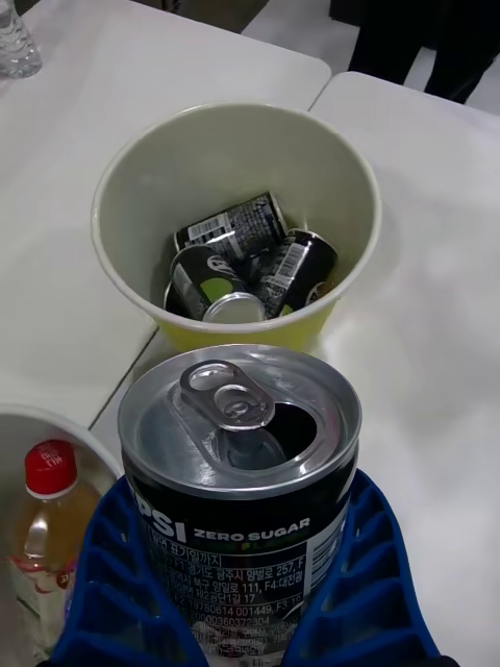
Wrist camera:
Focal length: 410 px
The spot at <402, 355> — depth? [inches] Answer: 19.0 inches
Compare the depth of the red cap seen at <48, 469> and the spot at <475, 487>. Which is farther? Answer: the spot at <475, 487>
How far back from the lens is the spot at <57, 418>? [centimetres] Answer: 23.5 centimetres
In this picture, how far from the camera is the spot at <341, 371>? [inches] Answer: 18.8 inches
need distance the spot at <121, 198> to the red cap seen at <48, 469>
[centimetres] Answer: 20.7 centimetres
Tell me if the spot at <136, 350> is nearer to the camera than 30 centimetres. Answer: no
